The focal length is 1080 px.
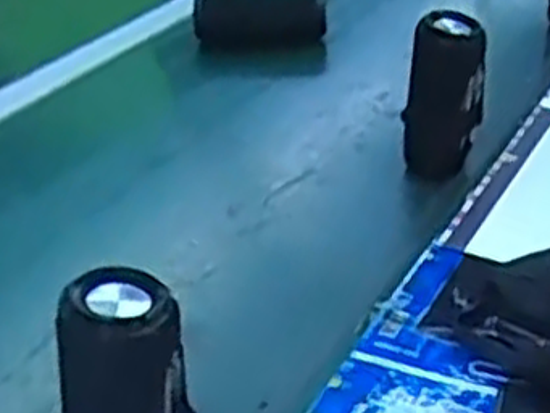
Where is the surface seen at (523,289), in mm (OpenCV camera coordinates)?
(178, 60, 759)

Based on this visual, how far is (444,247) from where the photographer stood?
2.771 feet

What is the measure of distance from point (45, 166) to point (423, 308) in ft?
1.271

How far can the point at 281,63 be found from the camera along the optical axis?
1238 millimetres

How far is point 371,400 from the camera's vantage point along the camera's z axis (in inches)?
27.48

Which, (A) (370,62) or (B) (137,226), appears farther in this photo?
(A) (370,62)

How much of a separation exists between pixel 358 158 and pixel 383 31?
282 mm

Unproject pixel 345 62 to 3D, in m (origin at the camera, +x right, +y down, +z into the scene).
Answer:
(0.081, -0.165, 1.236)

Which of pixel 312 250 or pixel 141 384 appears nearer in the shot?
pixel 141 384

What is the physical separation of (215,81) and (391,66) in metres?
0.202

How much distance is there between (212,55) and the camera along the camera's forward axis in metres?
1.236

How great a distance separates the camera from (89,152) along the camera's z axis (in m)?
1.010

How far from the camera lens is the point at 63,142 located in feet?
3.284

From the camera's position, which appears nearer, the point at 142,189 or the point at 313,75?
the point at 142,189

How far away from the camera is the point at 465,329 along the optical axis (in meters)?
0.741

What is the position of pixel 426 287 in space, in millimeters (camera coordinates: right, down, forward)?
(116, 63, 820)

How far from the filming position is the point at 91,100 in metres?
1.061

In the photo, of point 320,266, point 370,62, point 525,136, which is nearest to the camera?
point 320,266

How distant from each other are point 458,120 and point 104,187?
1.075 feet

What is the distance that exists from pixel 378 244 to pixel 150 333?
38.7cm

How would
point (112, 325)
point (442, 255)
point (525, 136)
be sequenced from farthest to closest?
1. point (525, 136)
2. point (442, 255)
3. point (112, 325)

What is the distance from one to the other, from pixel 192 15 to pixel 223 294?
452mm

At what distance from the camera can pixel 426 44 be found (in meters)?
0.908
